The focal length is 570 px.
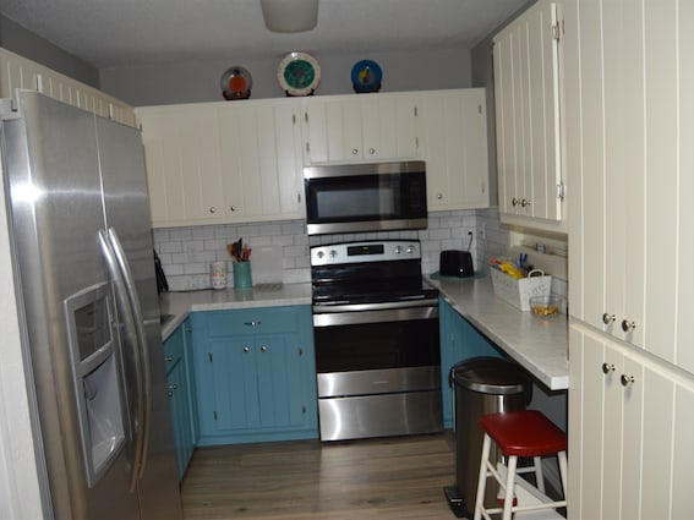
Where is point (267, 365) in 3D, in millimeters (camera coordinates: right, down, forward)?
(-493, 651, 3487)

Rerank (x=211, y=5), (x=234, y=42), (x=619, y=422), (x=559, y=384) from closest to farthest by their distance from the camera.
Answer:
(x=619, y=422)
(x=559, y=384)
(x=211, y=5)
(x=234, y=42)

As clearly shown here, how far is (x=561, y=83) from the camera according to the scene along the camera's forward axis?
187 cm

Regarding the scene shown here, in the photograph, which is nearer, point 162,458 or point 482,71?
point 162,458

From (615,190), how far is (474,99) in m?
2.43

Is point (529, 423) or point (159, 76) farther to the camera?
point (159, 76)

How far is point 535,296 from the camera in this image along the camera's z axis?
2.73 meters

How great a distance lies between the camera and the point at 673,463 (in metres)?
1.21

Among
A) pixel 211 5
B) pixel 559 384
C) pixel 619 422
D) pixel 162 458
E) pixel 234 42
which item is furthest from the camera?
pixel 234 42

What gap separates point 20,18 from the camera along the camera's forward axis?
8.75 ft

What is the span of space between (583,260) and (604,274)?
0.13m

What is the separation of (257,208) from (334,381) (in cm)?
121

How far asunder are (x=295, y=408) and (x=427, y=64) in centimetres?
247

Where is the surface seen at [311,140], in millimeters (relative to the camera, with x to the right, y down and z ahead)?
(-229, -769, 3622)

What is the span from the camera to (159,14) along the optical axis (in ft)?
8.93

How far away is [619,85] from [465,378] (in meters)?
1.52

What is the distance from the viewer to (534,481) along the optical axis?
2.80 metres

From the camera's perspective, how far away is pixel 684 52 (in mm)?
1105

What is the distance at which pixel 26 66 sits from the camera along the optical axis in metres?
2.20

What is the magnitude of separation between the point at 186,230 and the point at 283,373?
127 centimetres

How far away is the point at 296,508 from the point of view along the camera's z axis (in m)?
2.85

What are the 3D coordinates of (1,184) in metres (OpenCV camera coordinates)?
(-0.77, -0.17, 1.23)

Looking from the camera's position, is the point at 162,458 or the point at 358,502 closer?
the point at 162,458
